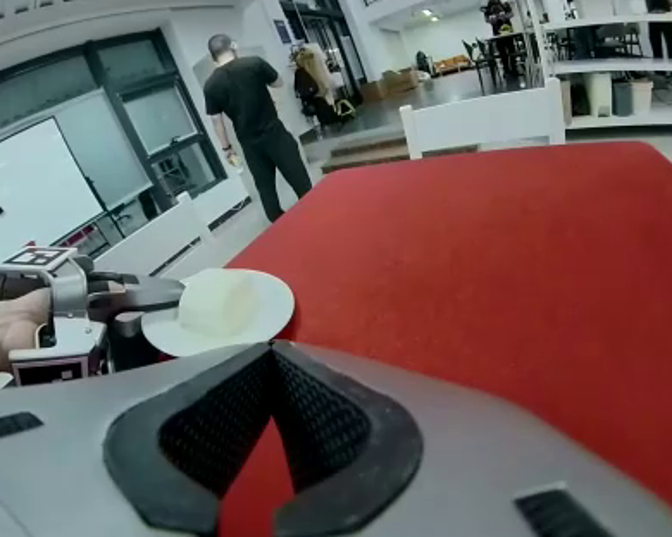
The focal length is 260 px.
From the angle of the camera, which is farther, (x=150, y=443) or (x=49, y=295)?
(x=49, y=295)

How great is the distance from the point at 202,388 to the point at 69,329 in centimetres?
15.7

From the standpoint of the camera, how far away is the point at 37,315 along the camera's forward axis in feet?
0.397

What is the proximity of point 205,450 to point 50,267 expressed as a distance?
0.204m

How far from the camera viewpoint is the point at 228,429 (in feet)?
0.266

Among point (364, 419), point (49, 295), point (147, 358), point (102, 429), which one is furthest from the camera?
point (147, 358)

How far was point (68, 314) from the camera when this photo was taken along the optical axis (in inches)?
5.24

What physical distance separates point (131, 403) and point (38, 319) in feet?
0.588

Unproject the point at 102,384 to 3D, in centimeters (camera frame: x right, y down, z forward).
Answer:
(-6.8, 4.0, 5.9)

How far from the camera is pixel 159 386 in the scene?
6.6 cm

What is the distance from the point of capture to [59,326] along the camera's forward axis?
0.407 ft

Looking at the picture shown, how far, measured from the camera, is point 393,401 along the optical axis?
7.6 centimetres

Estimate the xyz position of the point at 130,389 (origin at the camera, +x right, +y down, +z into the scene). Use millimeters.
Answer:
(-58, 40, 61)

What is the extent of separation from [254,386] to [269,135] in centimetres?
184.0

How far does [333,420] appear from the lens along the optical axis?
8.0 centimetres

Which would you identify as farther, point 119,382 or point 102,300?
point 102,300

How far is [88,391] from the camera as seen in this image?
0.054 m

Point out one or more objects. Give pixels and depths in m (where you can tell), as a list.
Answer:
- plate (219,312)
- person (254,121): 1.516 m
- red table (545,277)
